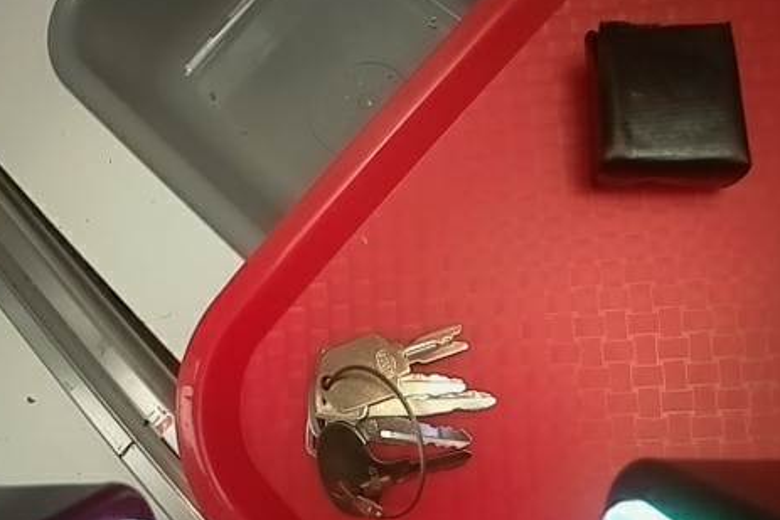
If the camera pans right, does the red tray at <728, 323> leave the frame later or earlier than whatever is at the centre right now?
Answer:
Later.
Suppose the arm on whichever side of the frame is closer handles the black box at <669, 116>. Is that the right-side arm?
Answer:
Yes.
Swinging the camera right or left: which one points it more away from the red tray at <728, 323>?
Answer:
Left.
